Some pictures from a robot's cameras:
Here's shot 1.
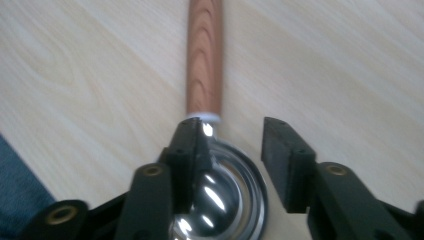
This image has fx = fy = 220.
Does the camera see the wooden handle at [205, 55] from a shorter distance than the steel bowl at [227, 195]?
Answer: No
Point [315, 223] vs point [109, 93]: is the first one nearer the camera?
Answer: Yes
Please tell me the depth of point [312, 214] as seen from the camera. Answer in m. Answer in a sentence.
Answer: The distance between the lens and point [312, 214] is 0.069 meters.
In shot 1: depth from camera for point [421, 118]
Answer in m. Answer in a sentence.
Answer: The distance from the camera to point [421, 118] comes out to 0.139 meters.
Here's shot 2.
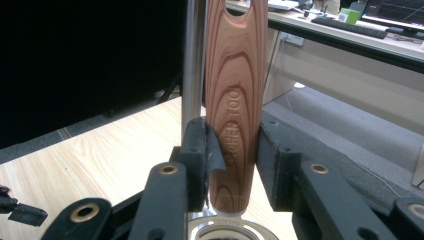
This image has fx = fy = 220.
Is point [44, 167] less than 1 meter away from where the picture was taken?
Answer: Yes
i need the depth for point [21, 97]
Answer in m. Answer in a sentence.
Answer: In this image, the depth of point [21, 97] is roughly 0.939 meters.
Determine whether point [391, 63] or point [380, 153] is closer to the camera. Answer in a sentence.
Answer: The nearer to the camera, of point [391, 63] and point [380, 153], is point [391, 63].
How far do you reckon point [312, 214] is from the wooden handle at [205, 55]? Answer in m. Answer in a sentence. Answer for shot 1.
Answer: Point [312, 214] and the wooden handle at [205, 55] are 0.108 meters apart.
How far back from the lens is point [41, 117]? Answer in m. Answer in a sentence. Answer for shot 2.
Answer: Seen from the camera, point [41, 117] lies at a depth of 1.078 meters.
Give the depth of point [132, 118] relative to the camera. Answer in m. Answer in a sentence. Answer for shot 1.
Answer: Seen from the camera, point [132, 118] lies at a depth of 0.157 meters.
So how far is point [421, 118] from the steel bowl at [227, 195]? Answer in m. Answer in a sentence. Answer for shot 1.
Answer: distance from point [421, 118] to the steel bowl at [227, 195] is roughly 0.136 meters
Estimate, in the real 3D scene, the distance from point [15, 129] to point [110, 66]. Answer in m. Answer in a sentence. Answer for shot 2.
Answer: A string stretched from point [15, 129] to point [110, 66] would measure 0.533 meters.
